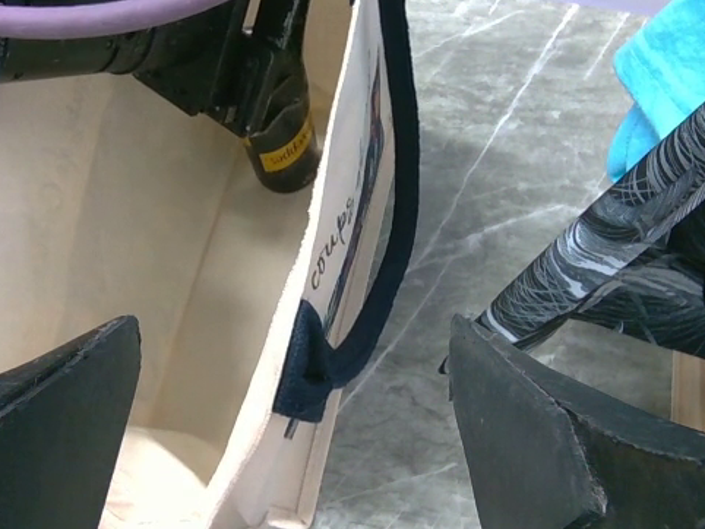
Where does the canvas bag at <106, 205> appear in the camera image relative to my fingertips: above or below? Above
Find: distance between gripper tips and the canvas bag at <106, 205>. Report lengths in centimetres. 23.2 cm
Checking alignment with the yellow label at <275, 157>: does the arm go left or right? Left
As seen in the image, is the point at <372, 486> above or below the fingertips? Below
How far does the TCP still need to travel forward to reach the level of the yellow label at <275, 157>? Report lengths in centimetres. 21.8 cm
